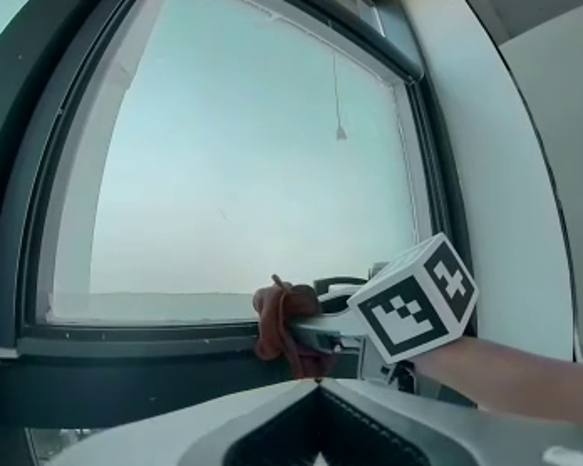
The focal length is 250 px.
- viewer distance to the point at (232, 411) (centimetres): 7.5
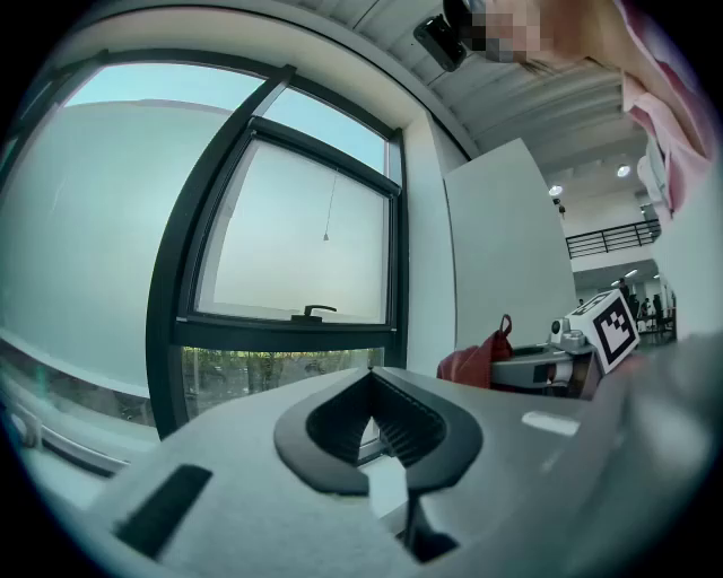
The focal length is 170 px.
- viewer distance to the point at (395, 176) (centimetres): 98.9
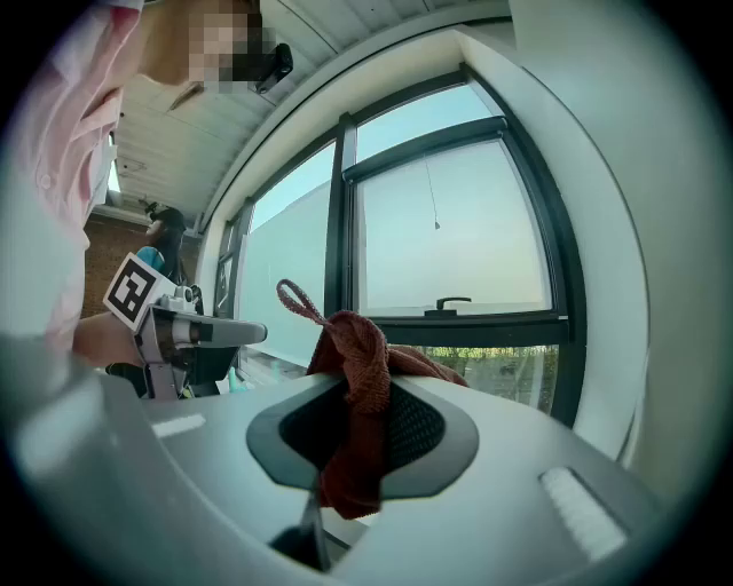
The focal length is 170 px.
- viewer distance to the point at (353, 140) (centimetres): 96.7
